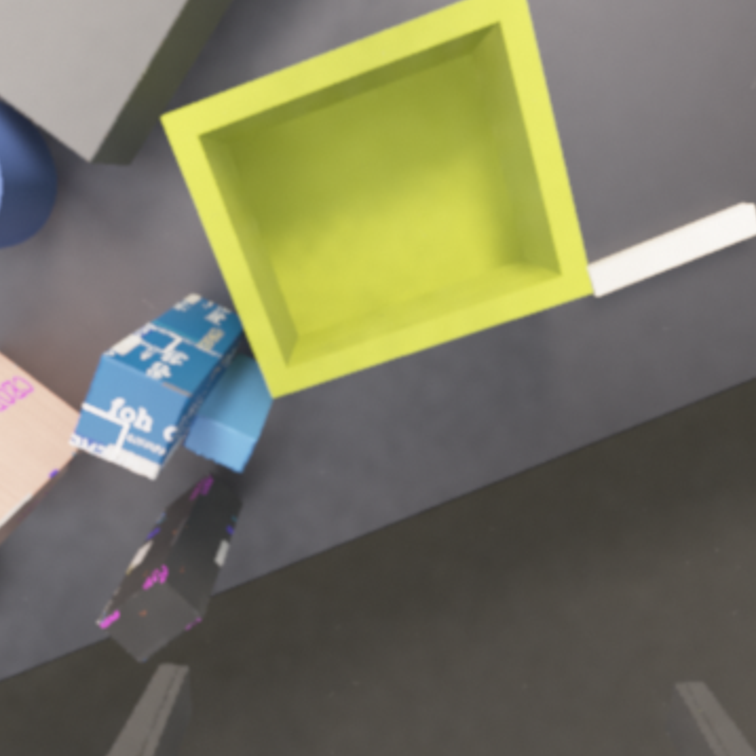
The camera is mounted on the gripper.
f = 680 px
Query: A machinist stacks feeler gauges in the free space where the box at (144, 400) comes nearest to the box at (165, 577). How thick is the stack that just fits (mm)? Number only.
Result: 47
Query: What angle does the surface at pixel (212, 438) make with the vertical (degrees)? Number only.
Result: 90
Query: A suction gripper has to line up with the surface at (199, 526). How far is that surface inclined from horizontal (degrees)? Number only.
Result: 90
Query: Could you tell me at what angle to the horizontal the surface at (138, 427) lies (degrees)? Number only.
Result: 0
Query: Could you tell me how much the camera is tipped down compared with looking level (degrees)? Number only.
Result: 74
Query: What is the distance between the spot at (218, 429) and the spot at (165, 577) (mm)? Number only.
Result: 59
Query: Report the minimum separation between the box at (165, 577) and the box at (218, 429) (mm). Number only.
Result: 46
